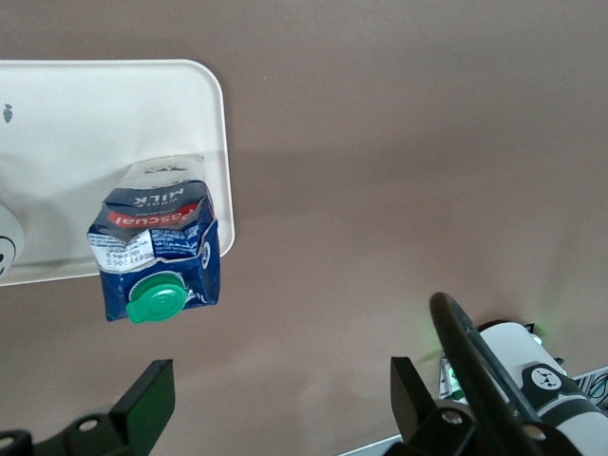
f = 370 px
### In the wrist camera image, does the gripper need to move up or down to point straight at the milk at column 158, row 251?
Up

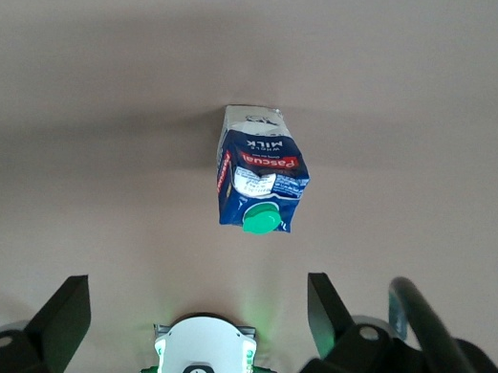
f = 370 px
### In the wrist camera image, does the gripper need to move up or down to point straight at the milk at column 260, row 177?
Up

